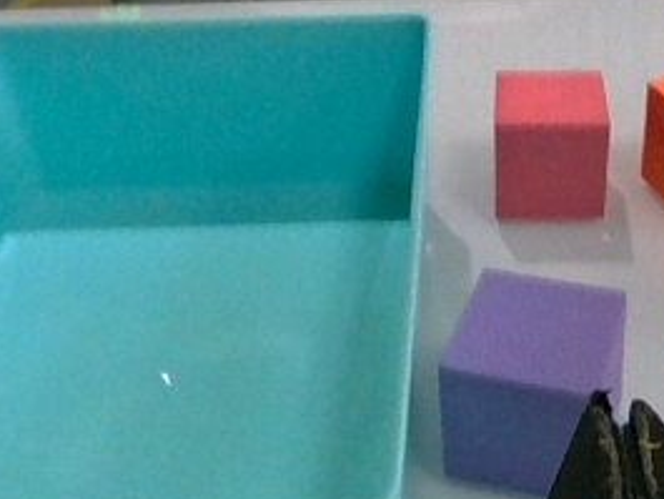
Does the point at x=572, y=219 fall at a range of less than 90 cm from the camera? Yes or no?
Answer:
yes
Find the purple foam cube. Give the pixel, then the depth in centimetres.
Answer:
x=527, y=374, 34.6 cm
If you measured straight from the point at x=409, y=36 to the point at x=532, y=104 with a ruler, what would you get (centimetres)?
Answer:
7.1 cm
